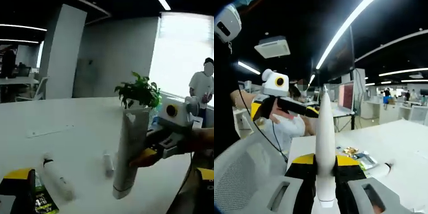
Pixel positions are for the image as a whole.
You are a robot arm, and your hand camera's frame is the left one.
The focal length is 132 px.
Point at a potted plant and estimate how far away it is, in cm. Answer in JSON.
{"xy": [139, 89], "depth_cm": 105.7}
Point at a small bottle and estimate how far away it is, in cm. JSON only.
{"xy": [108, 162], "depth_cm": 42.0}
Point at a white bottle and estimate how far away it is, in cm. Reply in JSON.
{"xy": [57, 181], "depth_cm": 28.2}
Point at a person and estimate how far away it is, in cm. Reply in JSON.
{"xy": [202, 86], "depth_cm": 171.5}
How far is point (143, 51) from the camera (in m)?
2.627
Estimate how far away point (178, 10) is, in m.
1.886
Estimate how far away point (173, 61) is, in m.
2.281
